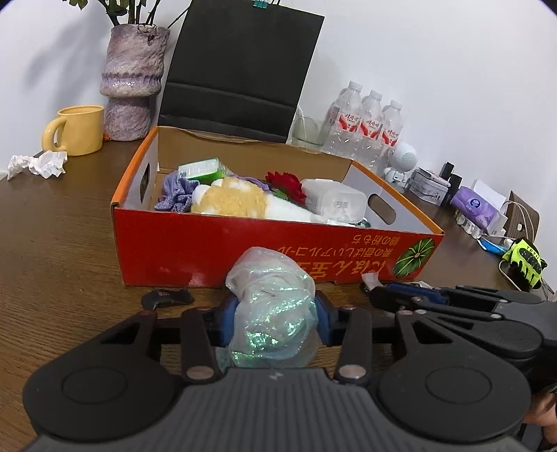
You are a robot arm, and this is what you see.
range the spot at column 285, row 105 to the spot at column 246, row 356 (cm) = 45.2
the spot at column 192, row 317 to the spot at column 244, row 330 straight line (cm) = 3.4
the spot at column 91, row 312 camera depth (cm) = 14.6
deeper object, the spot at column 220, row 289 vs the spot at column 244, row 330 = spot at column 220, row 289
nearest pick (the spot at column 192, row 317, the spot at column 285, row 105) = spot at column 192, row 317
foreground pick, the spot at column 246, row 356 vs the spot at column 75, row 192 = spot at column 246, row 356
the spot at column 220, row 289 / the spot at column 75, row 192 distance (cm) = 23.7
